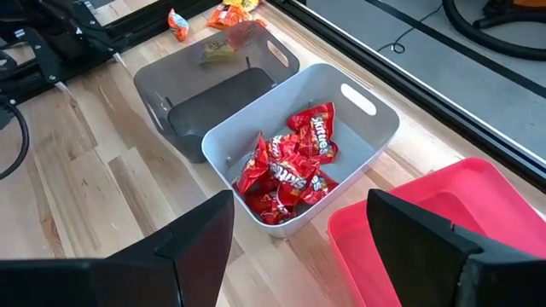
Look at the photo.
Please report the distance between the lens and the grey bin at x=299, y=145.
A: 1.16m B: 0.66m C: 0.37m D: 2.07m
C
Estimate the distance between the camera and pixel x=468, y=182.
A: 0.31m B: 0.20m
A
What is the direct line distance between the grey bin at x=299, y=145 and pixel x=20, y=90?
A: 0.06m B: 0.12m C: 0.49m D: 0.24m
C
How far does pixel x=430, y=273 lie from the point of view of this shot?
A: 0.07m B: 0.33m C: 0.71m D: 0.15m
A
Pixel x=22, y=118 from pixel x=29, y=183, distance?
A: 0.06m B: 0.03m C: 0.13m
C
Please determine whether pixel x=212, y=278 is closer to the camera than pixel x=119, y=247.
A: Yes B: No
A
If I'm looking through this camera, how far away is pixel x=22, y=118?
A: 0.90m B: 0.45m C: 0.64m D: 0.31m
B
